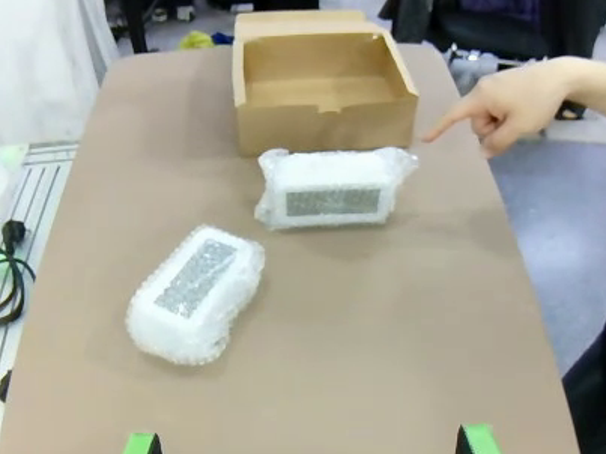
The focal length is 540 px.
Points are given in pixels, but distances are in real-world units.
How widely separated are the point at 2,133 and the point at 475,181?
75.99 inches

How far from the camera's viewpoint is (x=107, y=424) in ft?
1.628

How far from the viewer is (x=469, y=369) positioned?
1.764 ft

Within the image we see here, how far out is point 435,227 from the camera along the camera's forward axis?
67.0 cm

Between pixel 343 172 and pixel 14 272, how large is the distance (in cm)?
52.3

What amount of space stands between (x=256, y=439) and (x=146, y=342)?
0.141 metres

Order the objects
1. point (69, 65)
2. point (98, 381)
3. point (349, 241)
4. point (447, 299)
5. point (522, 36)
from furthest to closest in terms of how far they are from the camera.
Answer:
1. point (522, 36)
2. point (69, 65)
3. point (349, 241)
4. point (447, 299)
5. point (98, 381)

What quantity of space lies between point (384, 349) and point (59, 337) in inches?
14.07

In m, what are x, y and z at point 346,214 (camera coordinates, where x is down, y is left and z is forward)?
(-0.016, -0.052, 0.653)

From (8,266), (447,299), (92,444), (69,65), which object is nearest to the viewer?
(92,444)

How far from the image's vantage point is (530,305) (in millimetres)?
591

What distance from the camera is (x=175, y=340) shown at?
19.47 inches

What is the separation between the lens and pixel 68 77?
1.841 meters

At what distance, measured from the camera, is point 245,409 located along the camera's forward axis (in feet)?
1.673

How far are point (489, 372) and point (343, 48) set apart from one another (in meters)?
0.549

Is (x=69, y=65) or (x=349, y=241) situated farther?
(x=69, y=65)

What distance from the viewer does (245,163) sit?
2.455 feet

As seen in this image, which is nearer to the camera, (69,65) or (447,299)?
(447,299)

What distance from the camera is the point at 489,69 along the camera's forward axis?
8.380 feet

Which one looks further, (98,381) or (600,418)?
(600,418)

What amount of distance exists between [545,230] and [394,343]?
154.9 cm

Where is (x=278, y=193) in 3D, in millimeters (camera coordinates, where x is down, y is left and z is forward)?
(-38, 27, 616)

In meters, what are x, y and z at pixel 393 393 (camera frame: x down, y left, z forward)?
(0.163, -0.090, 0.521)
